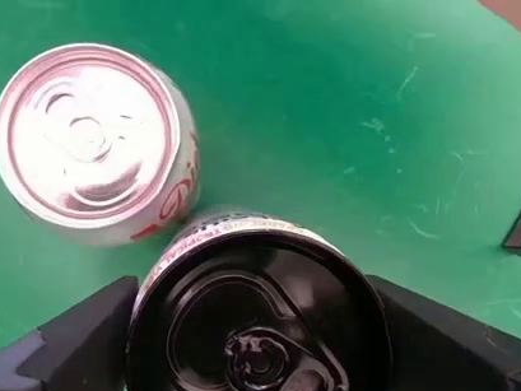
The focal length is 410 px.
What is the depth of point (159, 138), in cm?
12.0
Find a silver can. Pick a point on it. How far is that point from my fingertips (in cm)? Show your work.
Where the fingertips would meet: pixel (257, 298), depth ≈ 10.9 cm
Silver can: pixel (96, 150), depth ≈ 11.9 cm
Forward = object depth - fingertip depth = 11.9 - 10.9 = 1.0 cm
Right of the fingertips ≈ -4.6 cm
Down from the fingertips ≈ -4.1 cm
Distance = sqrt(forward^2 + right^2 + down^2) = sqrt(1.0^2 + (-4.6)^2 + (-4.1)^2) = 6.2 cm
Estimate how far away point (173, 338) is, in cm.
8.5
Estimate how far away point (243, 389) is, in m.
0.085
